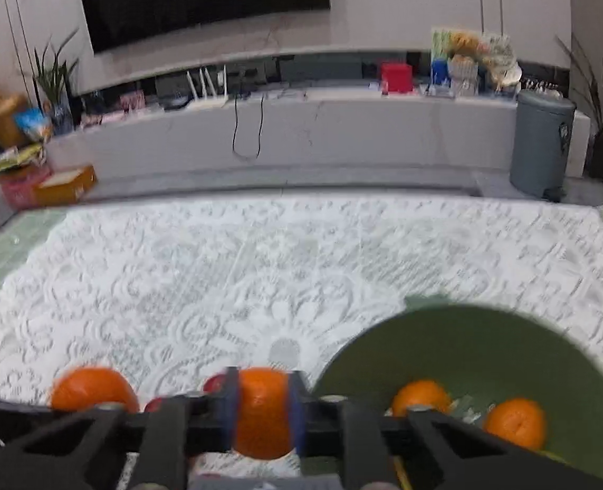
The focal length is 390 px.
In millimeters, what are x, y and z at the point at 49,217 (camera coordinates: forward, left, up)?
(646, 477, 64)

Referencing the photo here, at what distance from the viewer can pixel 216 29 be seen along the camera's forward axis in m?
1.673

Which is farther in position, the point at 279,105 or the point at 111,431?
the point at 279,105

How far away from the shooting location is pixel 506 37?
148.8 cm

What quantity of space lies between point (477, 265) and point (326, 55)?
5.391ft

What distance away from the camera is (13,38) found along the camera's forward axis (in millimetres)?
1699

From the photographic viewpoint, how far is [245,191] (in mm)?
1623

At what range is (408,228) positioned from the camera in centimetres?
48.7

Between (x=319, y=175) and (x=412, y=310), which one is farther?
(x=319, y=175)

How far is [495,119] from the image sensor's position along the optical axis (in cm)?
149.6

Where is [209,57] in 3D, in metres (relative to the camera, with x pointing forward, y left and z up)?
(1.769, 0.432, 0.943)

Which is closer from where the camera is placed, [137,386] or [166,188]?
[137,386]

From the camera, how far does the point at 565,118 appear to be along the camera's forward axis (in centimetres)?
120.9

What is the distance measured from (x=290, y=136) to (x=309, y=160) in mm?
138

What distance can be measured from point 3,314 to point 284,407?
1.573ft

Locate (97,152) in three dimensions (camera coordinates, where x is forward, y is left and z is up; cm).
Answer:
(184.9, 105.9, 51.6)

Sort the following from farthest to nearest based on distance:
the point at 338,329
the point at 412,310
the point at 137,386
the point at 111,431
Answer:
the point at 338,329
the point at 137,386
the point at 412,310
the point at 111,431

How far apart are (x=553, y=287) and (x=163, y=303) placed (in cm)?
42.8

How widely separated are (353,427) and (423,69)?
1941 mm

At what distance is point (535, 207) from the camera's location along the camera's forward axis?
1.687 ft

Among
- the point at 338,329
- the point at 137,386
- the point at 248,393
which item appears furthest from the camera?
the point at 338,329

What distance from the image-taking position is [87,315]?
39.4cm

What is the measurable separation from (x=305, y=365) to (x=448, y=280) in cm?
18.2
